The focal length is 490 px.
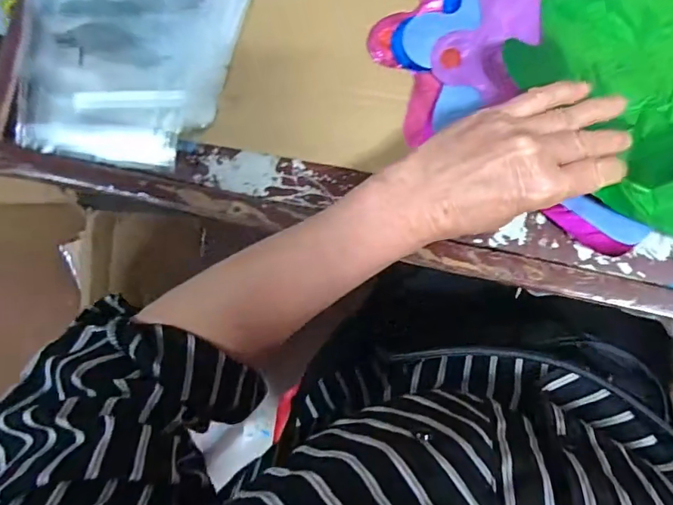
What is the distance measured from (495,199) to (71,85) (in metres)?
0.347

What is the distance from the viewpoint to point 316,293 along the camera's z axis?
31.3 cm

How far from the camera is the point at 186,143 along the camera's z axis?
15.30 inches

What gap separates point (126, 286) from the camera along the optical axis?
614mm

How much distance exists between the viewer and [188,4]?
38.1 cm

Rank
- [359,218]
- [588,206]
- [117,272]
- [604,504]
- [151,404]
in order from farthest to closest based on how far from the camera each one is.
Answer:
1. [117,272]
2. [588,206]
3. [359,218]
4. [151,404]
5. [604,504]

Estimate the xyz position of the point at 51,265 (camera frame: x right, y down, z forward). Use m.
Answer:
(-0.487, 0.019, 0.882)

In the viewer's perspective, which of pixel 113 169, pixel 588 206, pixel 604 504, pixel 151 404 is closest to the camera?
pixel 604 504

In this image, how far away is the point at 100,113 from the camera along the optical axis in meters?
0.396

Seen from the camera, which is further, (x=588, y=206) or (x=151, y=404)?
(x=588, y=206)

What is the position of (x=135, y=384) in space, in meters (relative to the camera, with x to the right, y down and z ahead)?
(-0.108, 0.071, 0.279)

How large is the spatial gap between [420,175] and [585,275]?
0.140m

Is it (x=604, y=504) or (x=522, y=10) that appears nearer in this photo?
(x=604, y=504)

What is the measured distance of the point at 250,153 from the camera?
15.21 inches

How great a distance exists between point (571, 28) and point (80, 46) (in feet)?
1.259

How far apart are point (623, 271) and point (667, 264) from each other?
0.030 metres

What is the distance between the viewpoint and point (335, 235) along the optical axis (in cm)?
30.4

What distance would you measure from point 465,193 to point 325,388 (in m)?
0.278

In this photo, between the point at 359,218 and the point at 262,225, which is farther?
the point at 262,225

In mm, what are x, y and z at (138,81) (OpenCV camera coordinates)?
(-157, -138, 394)

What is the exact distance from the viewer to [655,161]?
32.4 centimetres

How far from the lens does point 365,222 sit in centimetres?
30.2

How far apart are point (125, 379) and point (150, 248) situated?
388mm
